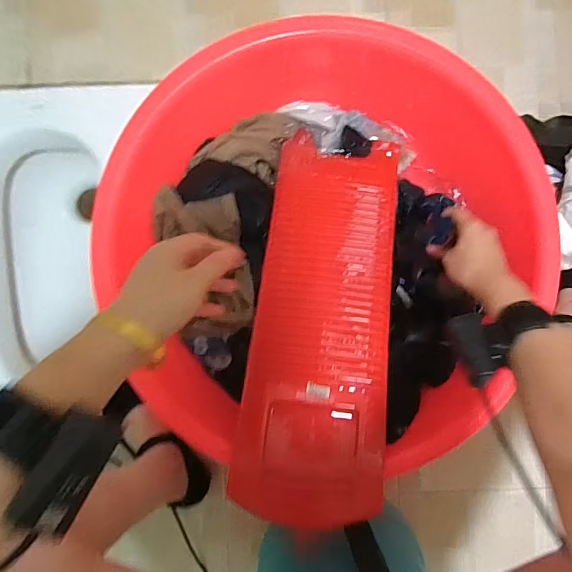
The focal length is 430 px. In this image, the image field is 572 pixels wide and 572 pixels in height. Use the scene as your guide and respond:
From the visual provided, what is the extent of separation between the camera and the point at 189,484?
0.642m

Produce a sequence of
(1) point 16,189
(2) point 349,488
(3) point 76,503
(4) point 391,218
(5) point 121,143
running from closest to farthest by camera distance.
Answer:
(3) point 76,503, (2) point 349,488, (5) point 121,143, (4) point 391,218, (1) point 16,189

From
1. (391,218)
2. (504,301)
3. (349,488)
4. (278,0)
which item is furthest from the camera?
(278,0)

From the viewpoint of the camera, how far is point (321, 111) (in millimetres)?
705

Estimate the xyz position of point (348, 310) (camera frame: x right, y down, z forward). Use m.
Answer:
(0.089, 0.037, 0.603)

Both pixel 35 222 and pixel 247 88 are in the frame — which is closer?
pixel 247 88

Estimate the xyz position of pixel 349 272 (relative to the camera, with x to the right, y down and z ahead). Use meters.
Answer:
(0.093, -0.017, 0.625)

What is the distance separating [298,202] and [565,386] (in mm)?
454

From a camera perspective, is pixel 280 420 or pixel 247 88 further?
pixel 247 88

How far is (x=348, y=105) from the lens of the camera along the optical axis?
0.706 metres

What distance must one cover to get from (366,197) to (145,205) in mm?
319

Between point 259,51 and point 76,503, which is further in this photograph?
point 259,51

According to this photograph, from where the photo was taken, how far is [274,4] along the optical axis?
0.790 meters

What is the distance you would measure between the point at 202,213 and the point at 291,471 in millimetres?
372

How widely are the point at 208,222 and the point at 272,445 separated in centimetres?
32.4

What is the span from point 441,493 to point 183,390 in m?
0.477

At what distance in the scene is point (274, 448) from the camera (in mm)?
522

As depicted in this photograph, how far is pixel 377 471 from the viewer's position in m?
0.508

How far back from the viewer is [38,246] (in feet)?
3.102

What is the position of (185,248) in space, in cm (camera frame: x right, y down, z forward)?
(-7.5, -2.6, 34.3)

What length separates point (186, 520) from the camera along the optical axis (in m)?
0.713

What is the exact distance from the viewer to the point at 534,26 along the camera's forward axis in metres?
0.755

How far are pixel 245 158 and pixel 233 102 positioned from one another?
77 mm
